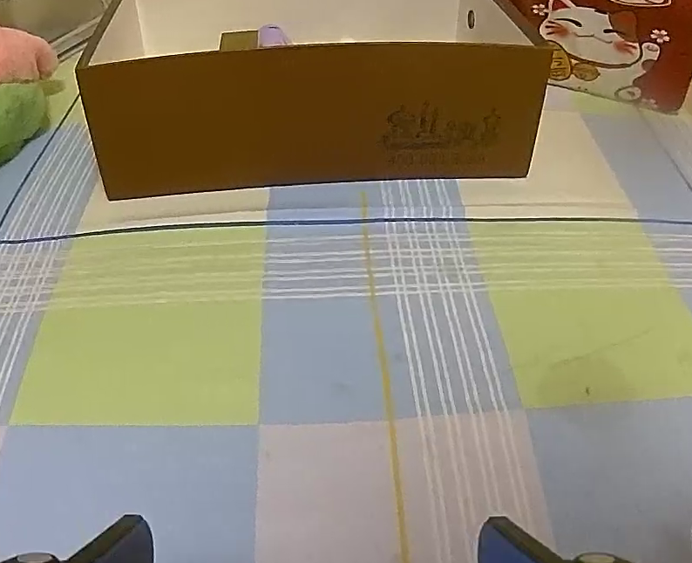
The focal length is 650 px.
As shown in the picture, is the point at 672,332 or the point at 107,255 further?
the point at 107,255

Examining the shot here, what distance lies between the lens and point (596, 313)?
407 millimetres

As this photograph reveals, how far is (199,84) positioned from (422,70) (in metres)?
0.153

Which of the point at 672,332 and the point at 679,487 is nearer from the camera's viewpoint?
the point at 679,487

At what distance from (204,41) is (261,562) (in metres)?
0.538

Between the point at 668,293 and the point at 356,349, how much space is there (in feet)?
0.757

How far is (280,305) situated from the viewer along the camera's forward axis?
15.97 inches

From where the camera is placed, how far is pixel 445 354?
1.240ft

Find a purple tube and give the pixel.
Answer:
[271, 37]

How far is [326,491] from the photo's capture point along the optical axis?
1.013 ft

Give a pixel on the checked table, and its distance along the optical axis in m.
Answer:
(335, 355), 0.375 m

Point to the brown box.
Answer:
(317, 111)

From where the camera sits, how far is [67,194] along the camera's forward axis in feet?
1.622

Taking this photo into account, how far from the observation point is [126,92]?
42.1cm

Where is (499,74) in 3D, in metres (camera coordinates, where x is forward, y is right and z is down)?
(0.445, 0.111, -0.151)

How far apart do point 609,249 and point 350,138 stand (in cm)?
20.8

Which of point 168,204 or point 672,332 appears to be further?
point 168,204

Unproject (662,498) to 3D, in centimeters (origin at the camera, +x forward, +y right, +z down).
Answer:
(30.6, 17.3, 11.1)

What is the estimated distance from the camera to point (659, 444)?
13.04 inches

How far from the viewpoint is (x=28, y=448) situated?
0.319m
